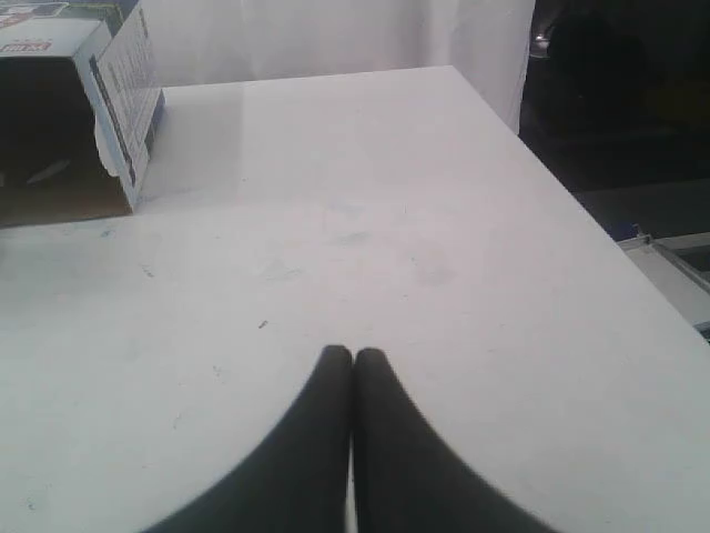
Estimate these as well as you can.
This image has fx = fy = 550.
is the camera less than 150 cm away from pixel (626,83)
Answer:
no
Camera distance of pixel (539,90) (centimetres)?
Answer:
246.7 cm
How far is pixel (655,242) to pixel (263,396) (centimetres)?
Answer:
149.2 cm
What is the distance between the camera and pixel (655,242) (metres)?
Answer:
1.511 m
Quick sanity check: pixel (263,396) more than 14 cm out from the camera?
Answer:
yes
